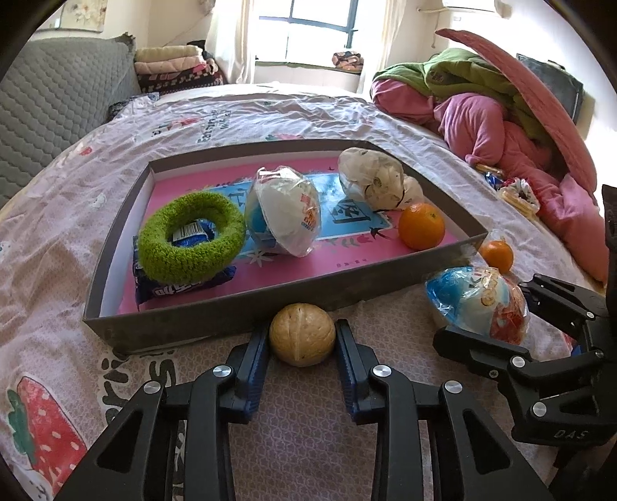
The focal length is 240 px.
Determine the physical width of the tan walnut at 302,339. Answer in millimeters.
Approx. 31mm.
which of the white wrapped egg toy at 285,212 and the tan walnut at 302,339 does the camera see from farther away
The white wrapped egg toy.
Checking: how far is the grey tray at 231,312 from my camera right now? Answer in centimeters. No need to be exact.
Approx. 11cm.
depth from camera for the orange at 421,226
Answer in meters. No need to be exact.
Approx. 0.16m.
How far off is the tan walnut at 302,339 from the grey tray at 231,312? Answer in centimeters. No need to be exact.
Approx. 4cm.
